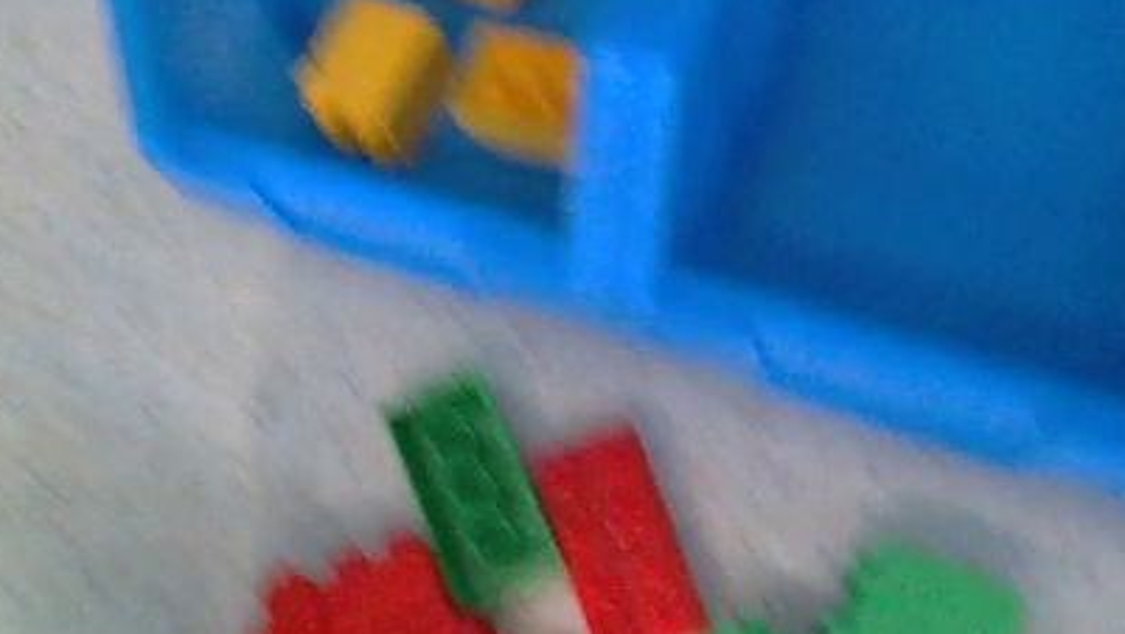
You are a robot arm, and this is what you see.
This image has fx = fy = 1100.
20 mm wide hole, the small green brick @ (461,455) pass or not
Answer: No.
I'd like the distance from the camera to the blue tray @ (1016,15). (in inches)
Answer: 13.9 in.
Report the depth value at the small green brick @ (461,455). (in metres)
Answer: 0.316 m.
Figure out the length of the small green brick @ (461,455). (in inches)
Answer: 2.6 in.
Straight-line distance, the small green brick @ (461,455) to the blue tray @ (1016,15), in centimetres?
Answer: 22.7 cm.
